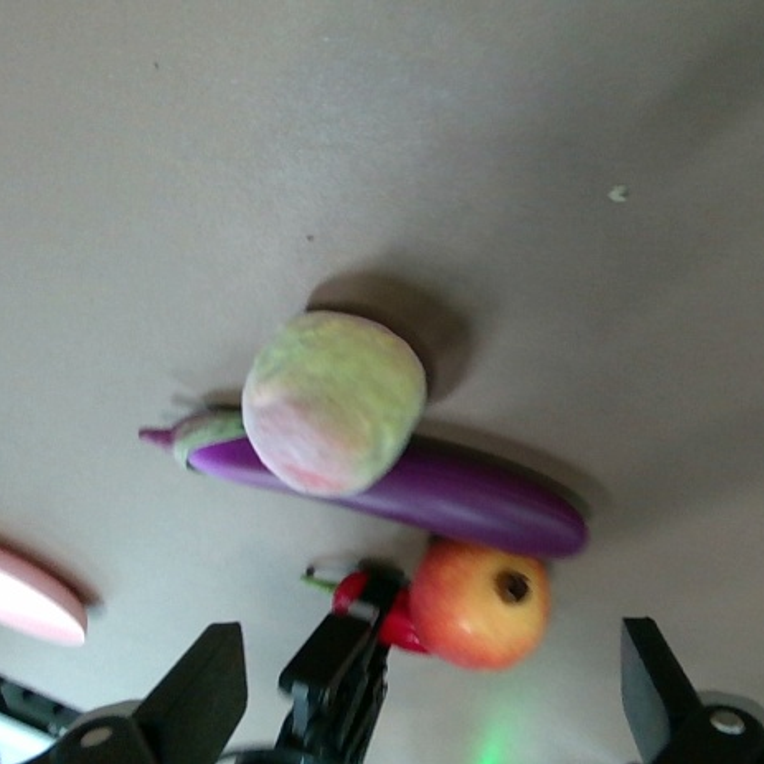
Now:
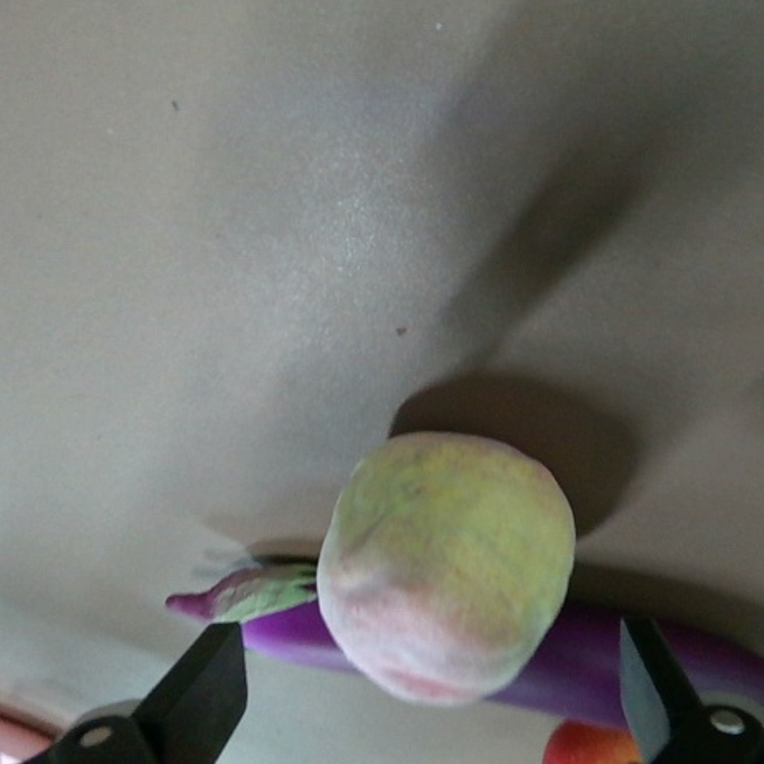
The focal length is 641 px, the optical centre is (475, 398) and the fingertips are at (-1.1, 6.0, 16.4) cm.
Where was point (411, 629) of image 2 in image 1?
[297, 433]
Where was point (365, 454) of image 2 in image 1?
[283, 324]
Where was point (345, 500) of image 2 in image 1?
[264, 351]
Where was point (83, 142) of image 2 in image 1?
[91, 81]
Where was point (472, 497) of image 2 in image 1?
[346, 354]
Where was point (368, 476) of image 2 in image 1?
[280, 336]
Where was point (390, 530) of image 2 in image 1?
[289, 369]
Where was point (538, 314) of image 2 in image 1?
[401, 233]
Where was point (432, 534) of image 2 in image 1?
[316, 374]
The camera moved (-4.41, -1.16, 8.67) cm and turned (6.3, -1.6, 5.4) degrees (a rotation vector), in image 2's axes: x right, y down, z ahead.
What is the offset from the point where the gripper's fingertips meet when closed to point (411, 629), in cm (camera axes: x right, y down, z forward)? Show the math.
Match in image 1: (297, 433)
Lens distortion: small
Without the rotation = (297, 433) rotated by (-6.3, 1.6, -5.4) degrees = (321, 520)
Parallax in y = 520 − 629 = -109 px
Pixels from centre = 520 − 398 = 122 px
Depth = (focal length × move down − pixels from centre × move ahead) / parallax = (641 × (-1.16) − 122 × 8.67) / (-109) = (-743.56 − 1057.74) / (-109) = -1801.3 / (-109) = 16.5 cm
Right of the camera = (x − centre x) × depth / focal length = (411 − 475) × 16.5 / 641 = -1.6 cm
Down from the camera = (y − centre y) × depth / focal length = (629 − 398) × 16.5 / 641 = 5.9 cm
Offset = (right, down, depth) − fingertips = (-1.6, 5.9, 16.5) − (-1.1, 6.0, 16.4) = (-0.5, -0.1, 0.1) cm
Would the fingertips close on that exact spot? yes
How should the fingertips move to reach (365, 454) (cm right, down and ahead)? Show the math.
Match in image 1: (283, 324)
Lens distortion: small
Without the rotation = (283, 324) rotated by (-6.3, 1.6, -5.4) degrees = (301, 412)
Parallax in x = 301 − 365 = -64 px
Pixels from centre = 301 − 475 = -174 px
Depth = (focal length × move right − pixels from centre × move ahead) / parallax = (641 × (-4.41) − (-174) × 8.67) / (-64) = (-2826.81 − (-1508.58)) / (-64) = -1318.23 / (-64) = 20.6 cm
Right of the camera = (x − centre x) × depth / focal length = (365 − 475) × 20.6 / 641 = -3.5 cm
Down from the camera = (y − centre y) × depth / focal length = (454 − 398) × 20.6 / 641 = 1.8 cm
Offset = (right, down, depth) − fingertips = (-3.5, 1.8, 20.6) − (-1.1, 6.0, 16.4) = (-2.4, -4.2, 4.2) cm
Would the fingertips close on that exact spot? no
